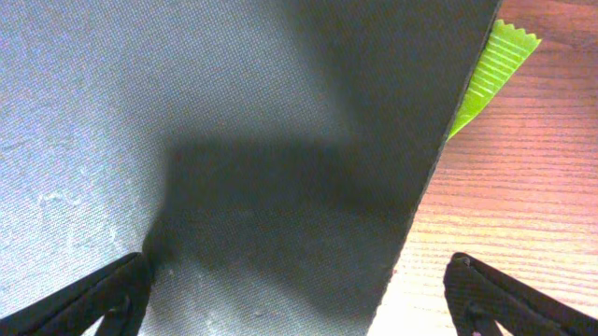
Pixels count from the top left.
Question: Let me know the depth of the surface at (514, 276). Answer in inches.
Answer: ~6.7 inches

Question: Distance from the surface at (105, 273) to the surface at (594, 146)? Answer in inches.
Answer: ~9.1 inches

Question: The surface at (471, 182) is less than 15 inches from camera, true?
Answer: yes

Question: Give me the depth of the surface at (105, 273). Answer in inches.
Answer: ~3.0 inches

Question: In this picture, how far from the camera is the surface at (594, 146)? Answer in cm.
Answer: ~16.3 centimetres

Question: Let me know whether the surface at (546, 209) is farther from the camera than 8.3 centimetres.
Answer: yes

